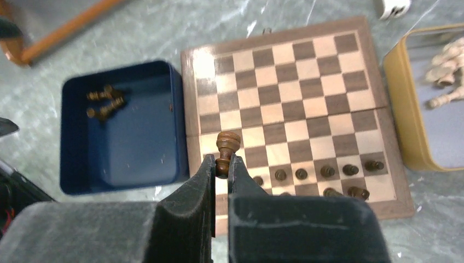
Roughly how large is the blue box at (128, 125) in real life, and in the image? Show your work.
Actual size ≈ 19.1 cm
Endpoints: (61, 133), (184, 120)
Apparent size = sqrt((184 - 61)^2 + (133 - 120)^2) = 124 px
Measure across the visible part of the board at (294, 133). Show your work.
Actual size ≈ 28.8 cm
Endpoints: (189, 153), (391, 115)
Apparent size = sqrt((391 - 189)^2 + (153 - 115)^2) = 206 px
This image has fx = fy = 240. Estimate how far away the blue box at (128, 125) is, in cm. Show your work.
Distance from the camera = focal length * actual size / apparent size = 240 * 19.1 / 124 = 37.0 cm
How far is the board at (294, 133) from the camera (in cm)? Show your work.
Distance from the camera = focal length * actual size / apparent size = 240 * 28.8 / 206 = 33.6 cm
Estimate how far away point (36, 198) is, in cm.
40.0
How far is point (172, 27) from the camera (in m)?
0.424
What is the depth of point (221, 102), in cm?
35.9
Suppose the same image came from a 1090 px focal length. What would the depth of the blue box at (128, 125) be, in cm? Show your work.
Distance from the camera = focal length * actual size / apparent size = 1090 * 19.1 / 124 = 167.9 cm
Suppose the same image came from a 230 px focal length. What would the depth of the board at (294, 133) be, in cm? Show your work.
Distance from the camera = focal length * actual size / apparent size = 230 * 28.8 / 206 = 32.2 cm
